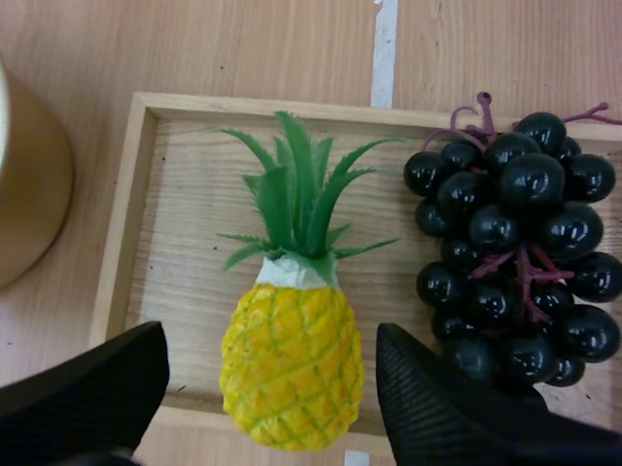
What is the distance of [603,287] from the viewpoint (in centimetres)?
14.3

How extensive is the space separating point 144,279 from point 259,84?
0.125 m

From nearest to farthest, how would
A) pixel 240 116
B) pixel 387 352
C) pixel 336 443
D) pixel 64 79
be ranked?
pixel 387 352
pixel 336 443
pixel 240 116
pixel 64 79

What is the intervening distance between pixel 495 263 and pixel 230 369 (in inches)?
4.47

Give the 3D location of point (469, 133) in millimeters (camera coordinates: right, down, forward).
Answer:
(72, -48, 176)

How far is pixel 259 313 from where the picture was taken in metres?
0.139

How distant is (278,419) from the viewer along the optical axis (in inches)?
5.06

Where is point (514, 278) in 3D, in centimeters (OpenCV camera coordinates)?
(8.2, 1.7, 15.4)

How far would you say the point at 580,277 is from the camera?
0.146 metres

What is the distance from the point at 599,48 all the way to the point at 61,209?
30.4cm

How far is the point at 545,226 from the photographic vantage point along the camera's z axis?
132 millimetres

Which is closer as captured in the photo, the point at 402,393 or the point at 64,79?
the point at 402,393

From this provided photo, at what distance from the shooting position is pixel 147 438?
0.634 ft

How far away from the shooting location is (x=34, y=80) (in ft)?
0.742

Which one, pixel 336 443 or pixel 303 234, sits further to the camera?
pixel 336 443

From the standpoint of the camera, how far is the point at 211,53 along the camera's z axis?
8.65 inches

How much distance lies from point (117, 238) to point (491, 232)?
0.556ft

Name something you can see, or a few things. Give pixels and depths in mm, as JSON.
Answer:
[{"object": "yellow pineapple", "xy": [293, 360], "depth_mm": 130}, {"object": "tray", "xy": [126, 233], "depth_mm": 188}]
